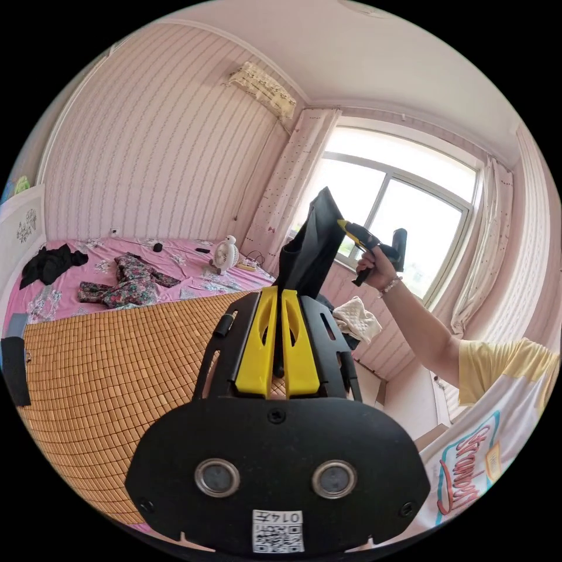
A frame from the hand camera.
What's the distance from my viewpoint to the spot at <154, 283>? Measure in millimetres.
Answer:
1093
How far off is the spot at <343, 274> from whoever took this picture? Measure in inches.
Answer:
85.1
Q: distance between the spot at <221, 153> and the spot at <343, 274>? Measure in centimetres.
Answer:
247.7
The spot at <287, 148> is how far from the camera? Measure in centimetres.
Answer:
236.5
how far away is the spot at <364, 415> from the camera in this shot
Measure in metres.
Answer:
0.044
